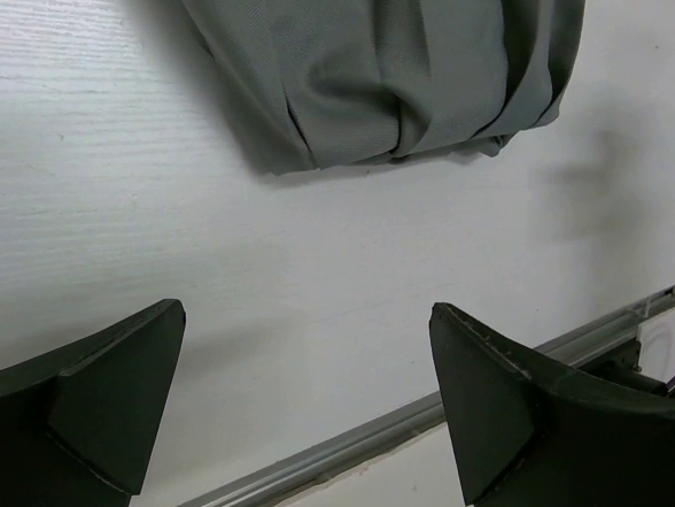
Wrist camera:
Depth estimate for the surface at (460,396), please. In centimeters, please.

11.8

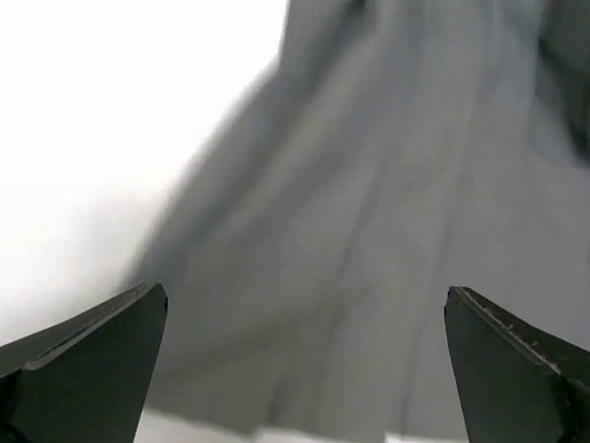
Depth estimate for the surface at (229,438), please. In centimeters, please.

28.9

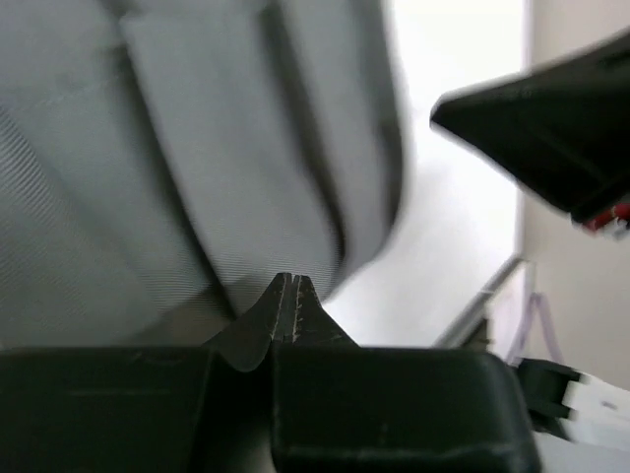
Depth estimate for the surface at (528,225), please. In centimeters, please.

66.8

